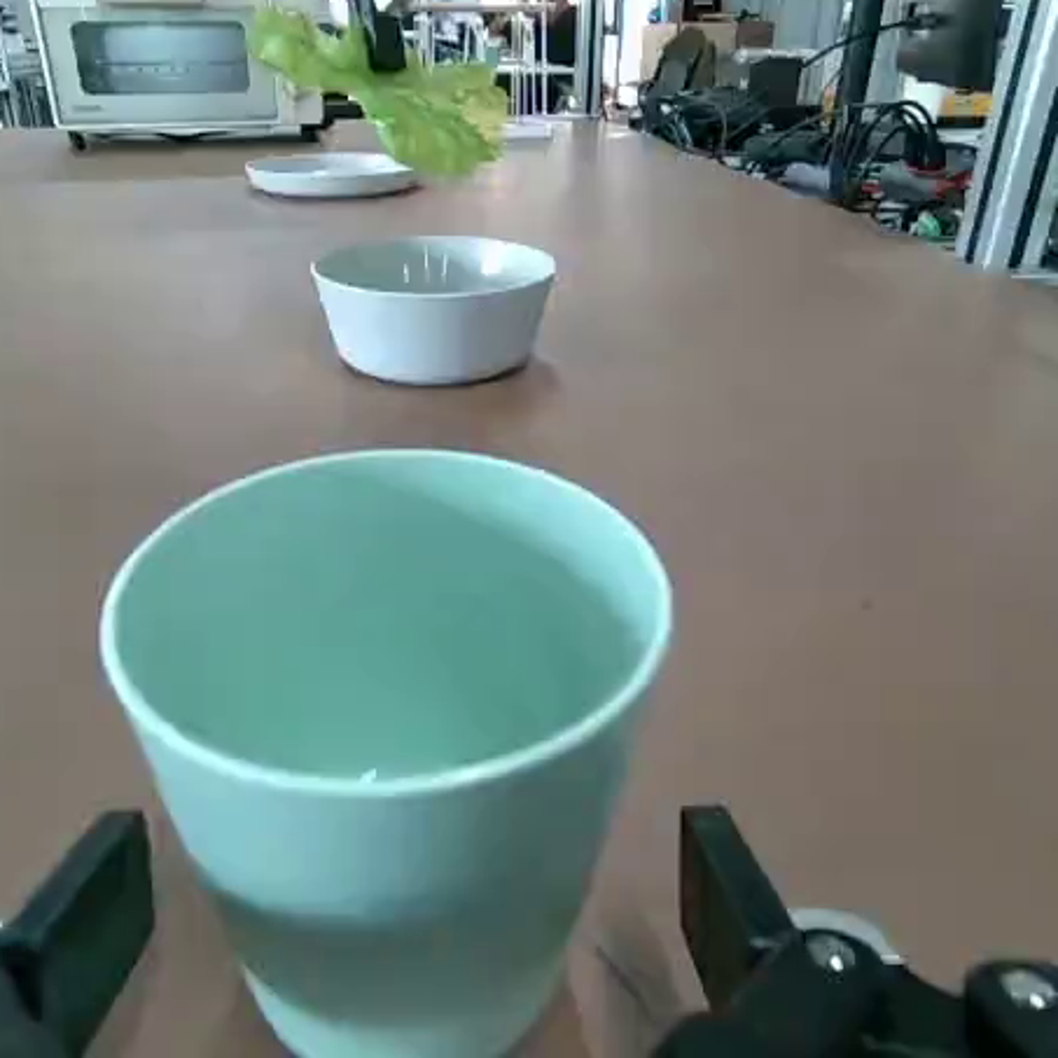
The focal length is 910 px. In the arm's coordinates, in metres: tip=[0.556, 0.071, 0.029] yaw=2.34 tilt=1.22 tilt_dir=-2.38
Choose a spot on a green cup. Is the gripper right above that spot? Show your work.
Green cup: pixel (386, 729)
Spot straight below the gripper: (425, 935)
Offset right in the picture ≈ -0.008 m
Offset up in the picture ≈ 0.023 m
Picture right, in the arm's axes = (cos(yaw), sin(yaw)) = (cos(2.34), sin(2.34)) = (-0.696, 0.718)
Picture up, in the arm's axes = (-sin(yaw), cos(yaw)) = (-0.718, -0.696)
Move = offset right * picture right + offset up * picture up = -0.008 * (-0.696, 0.718) + 0.023 * (-0.718, -0.696) = (-0.011, -0.022) m
New position = tip + move = (0.556, 0.071) + (-0.011, -0.022) = (0.545, 0.049) m
Distance to move = sqrt((-0.011)^2 + (-0.022)^2) = 0.025 m
Lined up (within 0.02 m)? 0.025 >= 0.02, so no
